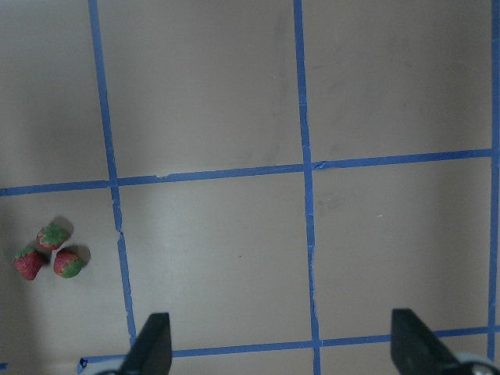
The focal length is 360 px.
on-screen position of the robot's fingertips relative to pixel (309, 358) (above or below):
Above
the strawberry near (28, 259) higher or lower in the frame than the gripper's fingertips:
Higher
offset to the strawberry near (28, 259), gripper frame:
Left by 28.8 centimetres, down by 5.9 centimetres, forward by 27.5 centimetres
